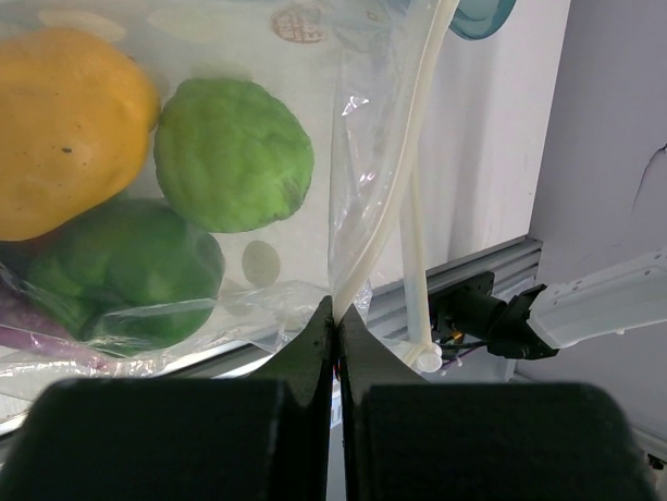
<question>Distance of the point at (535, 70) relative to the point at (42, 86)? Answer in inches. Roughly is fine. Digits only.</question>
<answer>26</answer>
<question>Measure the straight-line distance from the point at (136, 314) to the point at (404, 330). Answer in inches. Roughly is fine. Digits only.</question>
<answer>16</answer>
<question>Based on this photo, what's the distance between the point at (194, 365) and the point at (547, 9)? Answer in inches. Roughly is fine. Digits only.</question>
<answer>26</answer>
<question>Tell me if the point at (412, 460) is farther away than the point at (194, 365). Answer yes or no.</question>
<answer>No.</answer>
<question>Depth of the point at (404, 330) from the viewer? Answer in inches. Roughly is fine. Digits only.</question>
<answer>21</answer>
